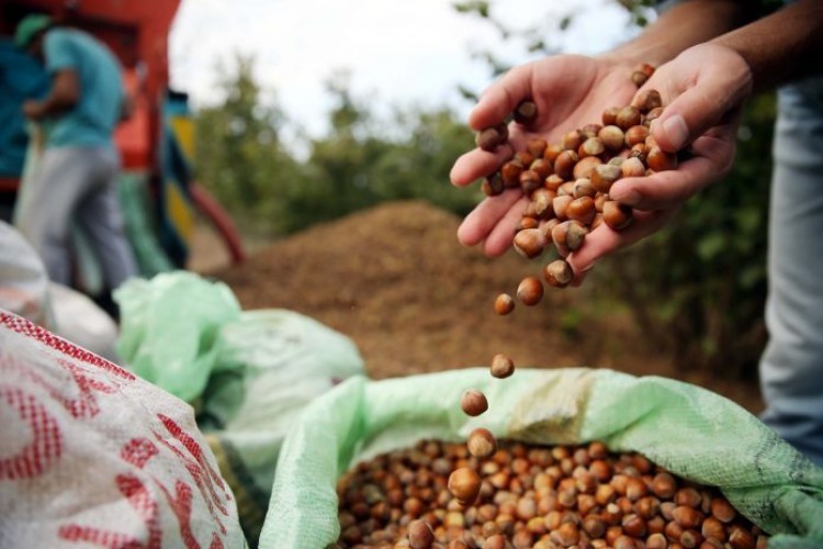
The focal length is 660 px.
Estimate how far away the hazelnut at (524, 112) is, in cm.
55.4
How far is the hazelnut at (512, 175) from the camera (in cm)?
53.5
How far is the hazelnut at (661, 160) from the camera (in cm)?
43.6
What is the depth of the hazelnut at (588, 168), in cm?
49.4
